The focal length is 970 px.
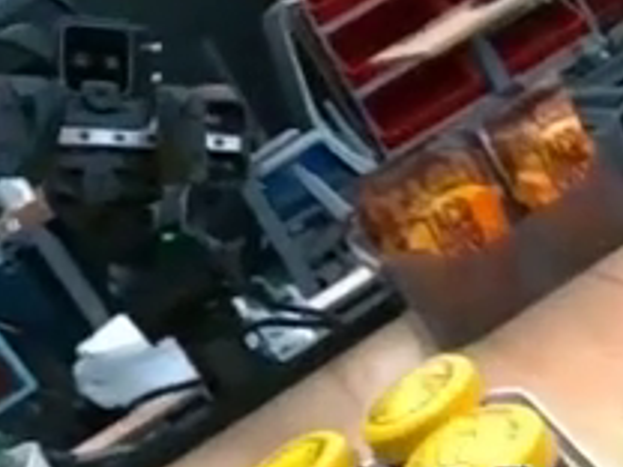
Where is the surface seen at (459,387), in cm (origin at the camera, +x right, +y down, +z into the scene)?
(5.2, 5.4, 33.5)

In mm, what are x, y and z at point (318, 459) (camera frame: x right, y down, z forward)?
(3, 81, 343)

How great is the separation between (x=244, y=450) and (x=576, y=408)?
288 millimetres

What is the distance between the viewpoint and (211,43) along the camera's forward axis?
454.2 centimetres

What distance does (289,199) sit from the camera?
310.7cm

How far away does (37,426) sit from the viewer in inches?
108.85

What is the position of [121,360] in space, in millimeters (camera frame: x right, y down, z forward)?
(-485, 332, 2522)

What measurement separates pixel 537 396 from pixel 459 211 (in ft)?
0.512

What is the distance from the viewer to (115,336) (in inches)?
101.67

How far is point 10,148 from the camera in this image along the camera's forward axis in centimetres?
57.5

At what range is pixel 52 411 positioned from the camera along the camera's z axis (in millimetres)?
2768

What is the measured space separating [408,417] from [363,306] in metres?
0.456

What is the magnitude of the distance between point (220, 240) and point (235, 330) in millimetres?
77

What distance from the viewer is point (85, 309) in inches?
110.11

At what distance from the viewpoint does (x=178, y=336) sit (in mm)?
759

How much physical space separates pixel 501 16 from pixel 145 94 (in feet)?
8.857

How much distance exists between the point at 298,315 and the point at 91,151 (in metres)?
0.275

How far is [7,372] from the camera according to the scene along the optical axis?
2.731 m
